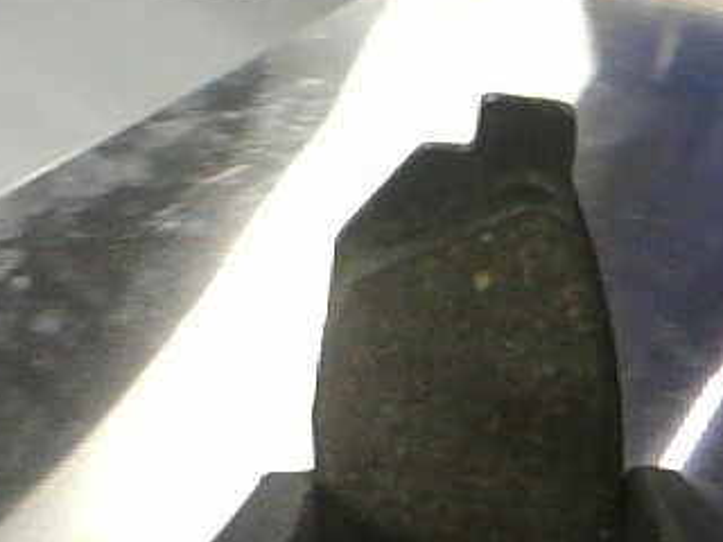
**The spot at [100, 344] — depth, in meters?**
Roughly 0.461 meters.

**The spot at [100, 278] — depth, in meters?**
Roughly 0.489 meters.

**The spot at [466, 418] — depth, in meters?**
Roughly 0.119 meters.

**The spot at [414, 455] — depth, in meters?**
Roughly 0.119 meters.

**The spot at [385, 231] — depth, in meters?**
Roughly 0.123 meters.

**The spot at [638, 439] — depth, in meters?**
Roughly 0.397 meters.

